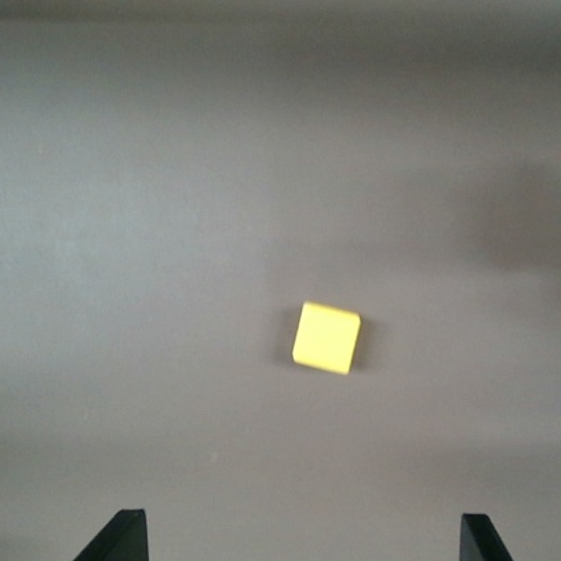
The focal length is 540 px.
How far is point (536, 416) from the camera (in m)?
0.511
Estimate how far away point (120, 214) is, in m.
0.498
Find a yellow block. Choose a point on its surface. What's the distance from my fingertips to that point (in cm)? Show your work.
Where the fingertips would meet: at (308, 527), depth ≈ 16.4 cm
Yellow block: at (327, 337), depth ≈ 45.9 cm
Forward = object depth - fingertip depth = 45.9 - 16.4 = 29.5 cm
Right of the fingertips ≈ -0.3 cm
Down from the fingertips ≈ -5.6 cm
Distance = sqrt(forward^2 + right^2 + down^2) = sqrt(29.5^2 + (-0.3)^2 + (-5.6)^2) = 30.0 cm
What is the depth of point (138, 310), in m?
0.505
